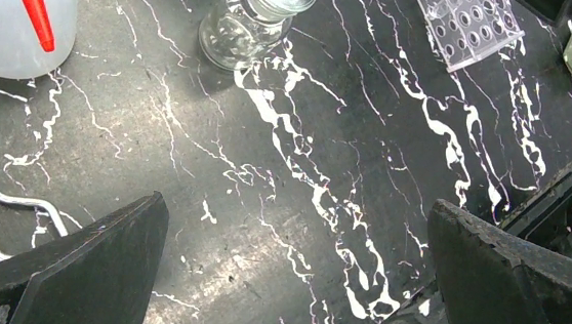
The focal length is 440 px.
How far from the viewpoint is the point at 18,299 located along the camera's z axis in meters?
0.075

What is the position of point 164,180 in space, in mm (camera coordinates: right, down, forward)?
(-73, 11, 272)

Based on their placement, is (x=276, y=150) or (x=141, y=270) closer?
(x=141, y=270)

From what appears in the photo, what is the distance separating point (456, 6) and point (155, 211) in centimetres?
37.6

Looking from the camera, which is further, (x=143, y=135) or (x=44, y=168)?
(x=143, y=135)

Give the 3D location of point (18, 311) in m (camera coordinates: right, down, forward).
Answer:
(-0.044, 0.025, 0.075)

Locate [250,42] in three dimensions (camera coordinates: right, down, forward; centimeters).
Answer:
(-2.1, -7.2, 26.6)

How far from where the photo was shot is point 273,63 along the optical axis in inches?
12.49

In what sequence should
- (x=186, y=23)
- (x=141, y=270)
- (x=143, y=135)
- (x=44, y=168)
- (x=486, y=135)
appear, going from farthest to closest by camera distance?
(x=486, y=135) > (x=186, y=23) > (x=143, y=135) > (x=44, y=168) > (x=141, y=270)

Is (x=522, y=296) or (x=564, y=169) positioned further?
(x=564, y=169)

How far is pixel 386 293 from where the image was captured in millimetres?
334

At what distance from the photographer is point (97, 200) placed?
0.834 feet

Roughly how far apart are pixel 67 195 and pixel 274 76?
0.154m

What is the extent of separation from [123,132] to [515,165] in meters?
0.355

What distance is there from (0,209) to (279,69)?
0.190m

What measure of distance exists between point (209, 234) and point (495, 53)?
335mm

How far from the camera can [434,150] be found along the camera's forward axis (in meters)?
0.376

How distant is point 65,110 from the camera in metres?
0.253

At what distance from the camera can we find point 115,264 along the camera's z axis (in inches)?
4.42

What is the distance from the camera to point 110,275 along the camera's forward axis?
0.110m

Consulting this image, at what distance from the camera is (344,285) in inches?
12.52

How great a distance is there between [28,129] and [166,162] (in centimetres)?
7.6

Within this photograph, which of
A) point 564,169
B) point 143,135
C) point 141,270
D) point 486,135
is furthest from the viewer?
point 564,169
